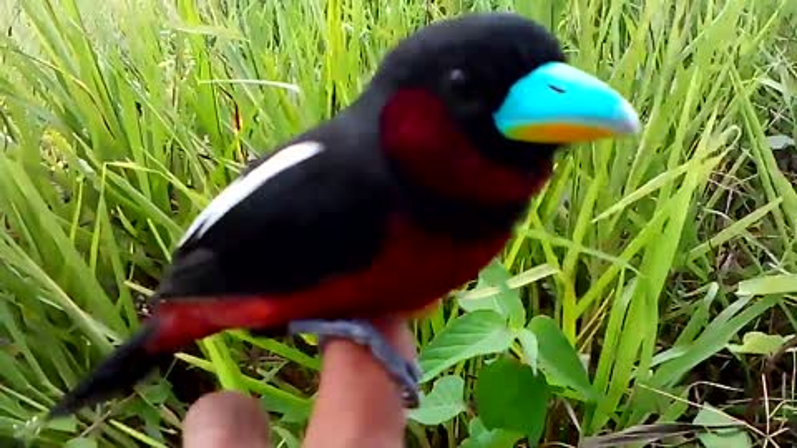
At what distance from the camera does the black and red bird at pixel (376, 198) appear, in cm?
43 cm

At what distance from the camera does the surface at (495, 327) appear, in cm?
56 cm

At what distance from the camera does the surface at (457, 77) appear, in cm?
42 cm

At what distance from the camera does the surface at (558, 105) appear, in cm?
41 cm

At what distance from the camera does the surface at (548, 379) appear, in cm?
58 cm

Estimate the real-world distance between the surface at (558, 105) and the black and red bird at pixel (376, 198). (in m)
0.05 m

